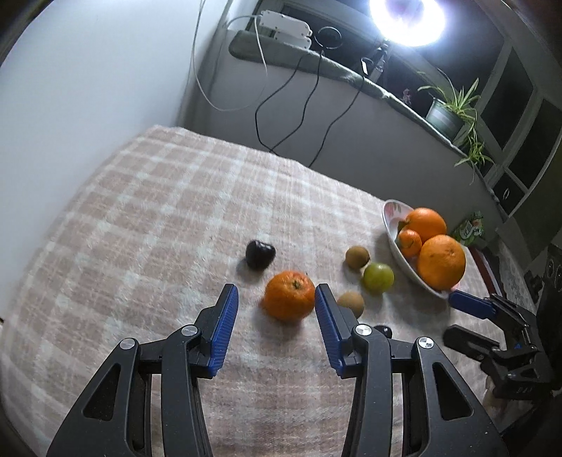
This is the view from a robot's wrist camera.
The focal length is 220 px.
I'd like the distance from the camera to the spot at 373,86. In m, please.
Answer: 0.433 meters
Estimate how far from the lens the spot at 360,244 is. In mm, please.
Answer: 258 millimeters
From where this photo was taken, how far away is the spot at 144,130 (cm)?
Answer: 25.5 centimeters
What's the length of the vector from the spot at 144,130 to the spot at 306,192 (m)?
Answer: 0.262 meters
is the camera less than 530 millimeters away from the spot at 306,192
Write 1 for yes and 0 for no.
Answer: 1
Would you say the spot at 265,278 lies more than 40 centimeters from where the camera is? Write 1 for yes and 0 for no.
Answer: 0
